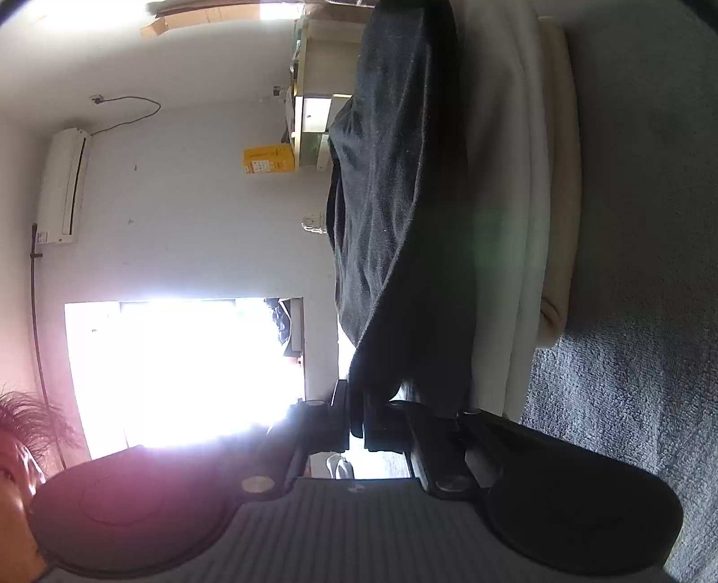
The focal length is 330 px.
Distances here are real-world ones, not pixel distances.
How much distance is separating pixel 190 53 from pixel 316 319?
1522 mm

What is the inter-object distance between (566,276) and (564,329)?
2.9 cm

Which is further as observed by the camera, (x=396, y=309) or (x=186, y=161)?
(x=186, y=161)

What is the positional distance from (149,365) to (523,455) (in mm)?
2647

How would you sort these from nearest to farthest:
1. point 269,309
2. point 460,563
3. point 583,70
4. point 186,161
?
point 460,563 < point 583,70 < point 186,161 < point 269,309

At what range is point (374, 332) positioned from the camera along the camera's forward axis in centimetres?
11.6

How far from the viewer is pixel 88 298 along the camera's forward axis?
5.340 ft

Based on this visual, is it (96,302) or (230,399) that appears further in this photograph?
(230,399)

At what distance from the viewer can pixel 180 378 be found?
7.257 feet

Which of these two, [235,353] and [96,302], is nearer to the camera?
[96,302]

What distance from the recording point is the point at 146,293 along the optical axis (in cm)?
168.5

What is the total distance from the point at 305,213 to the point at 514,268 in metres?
1.71

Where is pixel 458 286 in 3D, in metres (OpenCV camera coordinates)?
(0.034, -0.008, 0.111)

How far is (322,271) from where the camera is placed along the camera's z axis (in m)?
1.77

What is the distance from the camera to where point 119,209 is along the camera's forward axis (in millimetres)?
1583

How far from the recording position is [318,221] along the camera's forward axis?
1.17 metres

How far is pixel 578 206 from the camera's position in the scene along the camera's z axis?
0.13 metres

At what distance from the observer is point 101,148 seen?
150.2cm

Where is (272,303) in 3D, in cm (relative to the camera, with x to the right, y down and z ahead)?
(-54.3, -3.5, 208.0)

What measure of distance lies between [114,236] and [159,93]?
0.87 m

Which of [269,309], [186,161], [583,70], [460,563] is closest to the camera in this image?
[460,563]

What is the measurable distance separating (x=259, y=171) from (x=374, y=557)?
1.76 metres

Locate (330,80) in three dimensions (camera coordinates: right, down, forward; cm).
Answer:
(-9.8, -78.3, 96.3)
